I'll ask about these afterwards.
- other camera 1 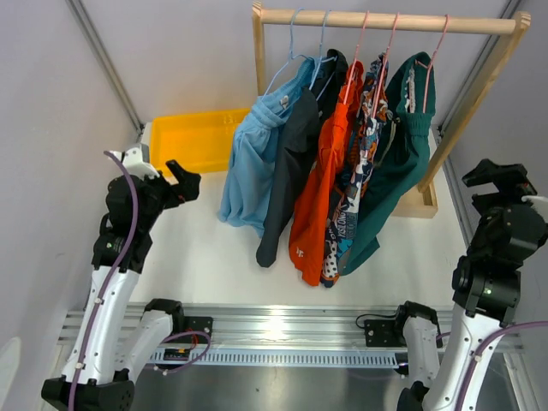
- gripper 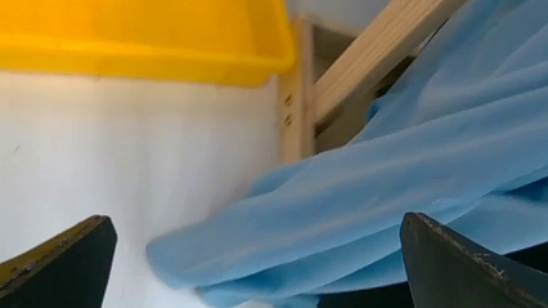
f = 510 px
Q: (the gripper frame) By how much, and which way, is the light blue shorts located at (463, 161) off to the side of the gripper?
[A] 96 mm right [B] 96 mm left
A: [A] 96 mm right
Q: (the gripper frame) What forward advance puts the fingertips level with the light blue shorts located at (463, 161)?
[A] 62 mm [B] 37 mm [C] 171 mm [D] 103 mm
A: [A] 62 mm
